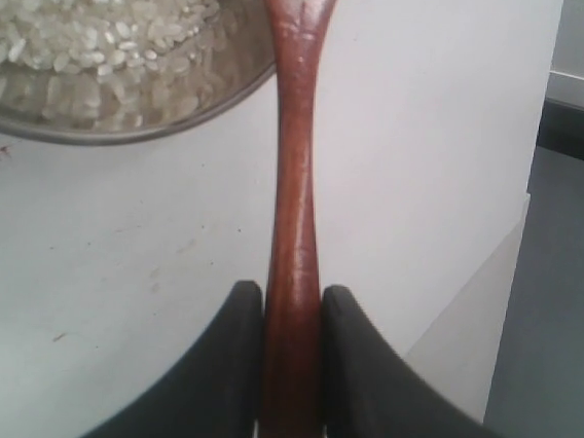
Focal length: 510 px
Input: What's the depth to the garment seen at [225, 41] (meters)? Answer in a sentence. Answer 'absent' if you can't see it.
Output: absent
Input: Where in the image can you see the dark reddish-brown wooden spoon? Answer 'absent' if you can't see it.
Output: [295, 167]
